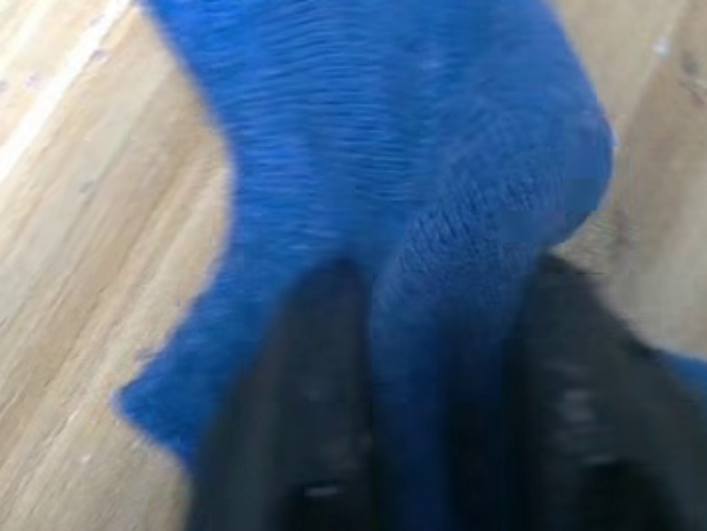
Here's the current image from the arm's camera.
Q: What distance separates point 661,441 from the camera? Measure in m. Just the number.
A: 0.067
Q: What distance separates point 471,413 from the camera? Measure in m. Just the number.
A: 0.082
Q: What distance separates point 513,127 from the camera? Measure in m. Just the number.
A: 0.091
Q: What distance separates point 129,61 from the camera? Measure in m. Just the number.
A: 0.136
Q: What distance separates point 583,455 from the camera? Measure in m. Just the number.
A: 0.066
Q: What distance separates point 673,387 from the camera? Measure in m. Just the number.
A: 0.072
